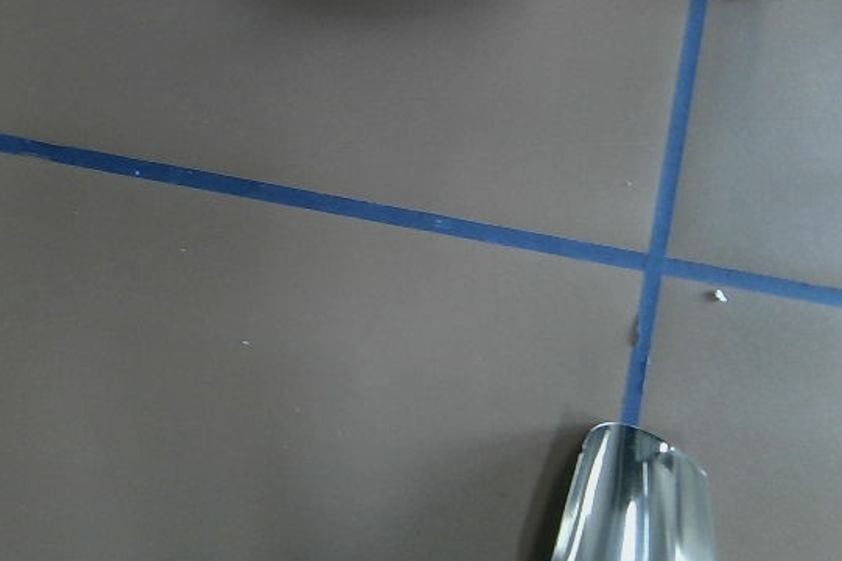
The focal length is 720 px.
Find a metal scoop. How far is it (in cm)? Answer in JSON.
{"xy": [637, 502], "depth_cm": 37.6}
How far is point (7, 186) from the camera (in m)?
0.383
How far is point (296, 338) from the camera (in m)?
0.388
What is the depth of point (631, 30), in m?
0.404
